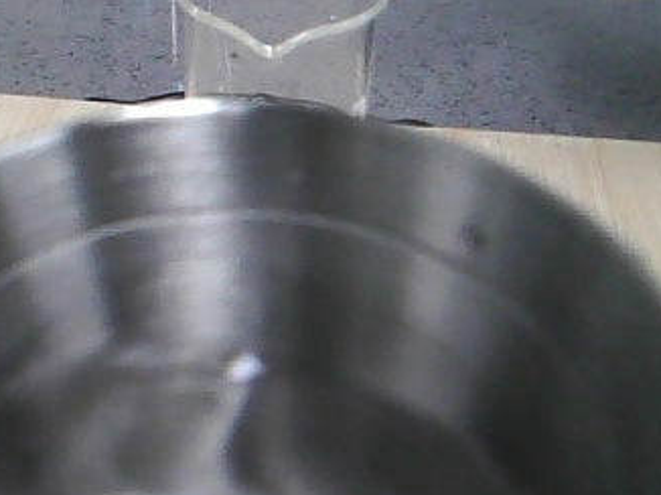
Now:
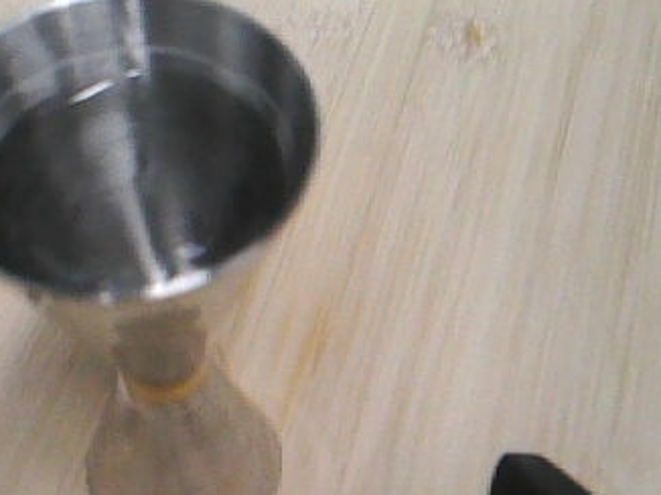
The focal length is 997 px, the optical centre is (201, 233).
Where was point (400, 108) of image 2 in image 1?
hidden
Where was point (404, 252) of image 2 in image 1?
out of view
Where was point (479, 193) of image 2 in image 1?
hidden
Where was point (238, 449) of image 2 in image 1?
out of view
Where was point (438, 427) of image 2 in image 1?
out of view
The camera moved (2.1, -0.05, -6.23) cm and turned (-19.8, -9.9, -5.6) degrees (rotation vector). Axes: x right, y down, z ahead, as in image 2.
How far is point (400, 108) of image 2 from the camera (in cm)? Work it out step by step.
In image 1: hidden, so can't triangulate
Depth: about 26.3 cm
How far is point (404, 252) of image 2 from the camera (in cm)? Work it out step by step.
In image 1: out of view, so can't triangulate
Depth: about 23.8 cm
